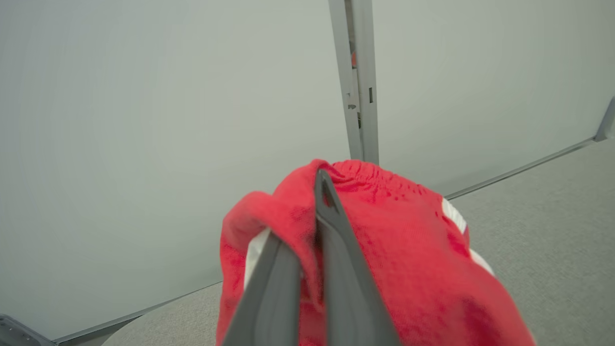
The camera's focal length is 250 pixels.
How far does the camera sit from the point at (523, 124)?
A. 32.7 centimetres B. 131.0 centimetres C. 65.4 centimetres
C. 65.4 centimetres

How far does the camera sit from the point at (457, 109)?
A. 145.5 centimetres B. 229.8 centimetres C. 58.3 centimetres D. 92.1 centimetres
C. 58.3 centimetres

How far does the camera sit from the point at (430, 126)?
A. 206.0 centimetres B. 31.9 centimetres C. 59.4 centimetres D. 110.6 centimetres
C. 59.4 centimetres

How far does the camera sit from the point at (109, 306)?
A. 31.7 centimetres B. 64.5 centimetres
B. 64.5 centimetres

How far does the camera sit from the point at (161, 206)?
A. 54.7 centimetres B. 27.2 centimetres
A. 54.7 centimetres

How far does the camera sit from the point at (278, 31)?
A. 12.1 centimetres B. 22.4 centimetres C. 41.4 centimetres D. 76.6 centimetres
C. 41.4 centimetres

